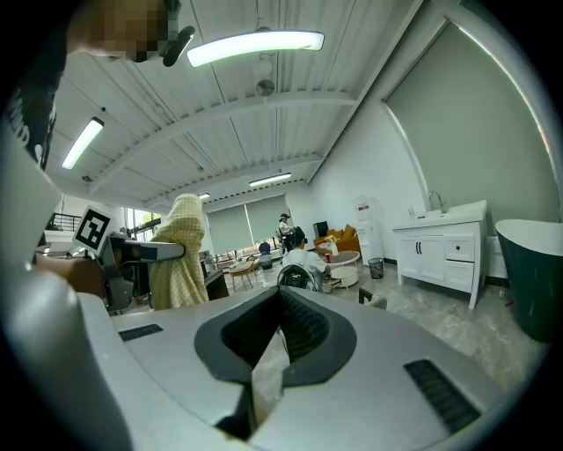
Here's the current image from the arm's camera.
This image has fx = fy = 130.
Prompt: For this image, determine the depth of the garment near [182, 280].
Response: Around 0.18 m

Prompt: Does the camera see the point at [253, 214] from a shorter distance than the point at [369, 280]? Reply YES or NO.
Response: NO

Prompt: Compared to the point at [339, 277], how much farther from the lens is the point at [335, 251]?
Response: Around 0.29 m

